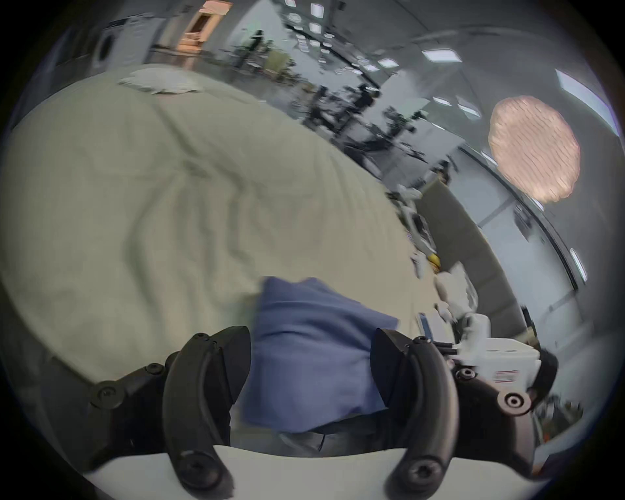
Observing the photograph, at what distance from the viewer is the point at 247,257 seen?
0.769ft

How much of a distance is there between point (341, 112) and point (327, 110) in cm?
32.3

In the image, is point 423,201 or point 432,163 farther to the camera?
point 432,163

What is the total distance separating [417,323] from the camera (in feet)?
1.451

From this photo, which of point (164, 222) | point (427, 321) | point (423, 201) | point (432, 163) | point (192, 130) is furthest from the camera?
point (432, 163)

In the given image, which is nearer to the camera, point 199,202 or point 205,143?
point 199,202

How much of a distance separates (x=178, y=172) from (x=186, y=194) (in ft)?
0.173

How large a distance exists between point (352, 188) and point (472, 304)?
770mm

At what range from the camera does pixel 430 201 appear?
1.098 m

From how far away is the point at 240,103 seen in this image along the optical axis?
1.804 feet

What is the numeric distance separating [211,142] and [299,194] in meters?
0.232

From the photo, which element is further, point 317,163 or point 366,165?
point 366,165

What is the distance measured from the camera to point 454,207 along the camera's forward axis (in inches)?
36.54

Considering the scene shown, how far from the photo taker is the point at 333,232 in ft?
1.336

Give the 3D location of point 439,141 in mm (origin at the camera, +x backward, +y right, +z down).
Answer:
(-2308, 2147, -1848)

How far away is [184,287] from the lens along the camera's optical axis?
0.162 meters

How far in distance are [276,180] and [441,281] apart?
830mm

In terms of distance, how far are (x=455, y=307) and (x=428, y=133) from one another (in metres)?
3.538

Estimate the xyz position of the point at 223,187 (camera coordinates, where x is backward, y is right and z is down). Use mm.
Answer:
(-271, -145, -103)

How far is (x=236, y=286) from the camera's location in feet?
0.664

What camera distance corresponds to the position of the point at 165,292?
0.146 metres

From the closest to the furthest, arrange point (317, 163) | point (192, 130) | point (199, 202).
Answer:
point (199, 202) < point (192, 130) < point (317, 163)

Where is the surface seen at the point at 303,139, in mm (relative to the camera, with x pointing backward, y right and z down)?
(-684, -38, -461)
